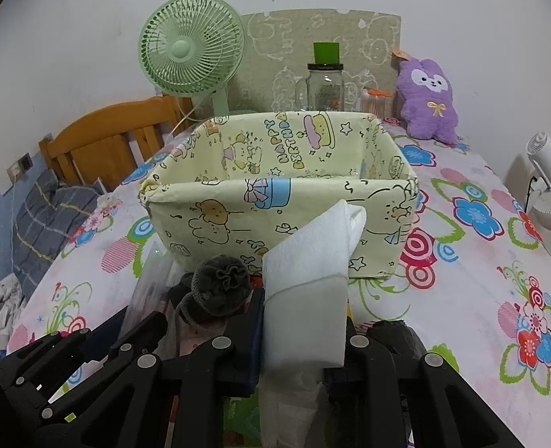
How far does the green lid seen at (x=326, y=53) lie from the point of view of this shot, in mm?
Depth: 376 millimeters.
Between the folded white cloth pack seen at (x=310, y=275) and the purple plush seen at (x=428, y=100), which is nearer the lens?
It looks like the folded white cloth pack is nearer.
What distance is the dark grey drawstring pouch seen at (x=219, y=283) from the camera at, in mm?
Its depth is about 148 millimeters.
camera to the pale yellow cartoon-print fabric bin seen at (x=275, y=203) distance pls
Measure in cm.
The pale yellow cartoon-print fabric bin seen at (x=275, y=203) sits about 14.8 centimeters away.
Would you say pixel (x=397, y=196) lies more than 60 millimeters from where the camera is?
yes
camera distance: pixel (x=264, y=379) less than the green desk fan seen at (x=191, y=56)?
yes
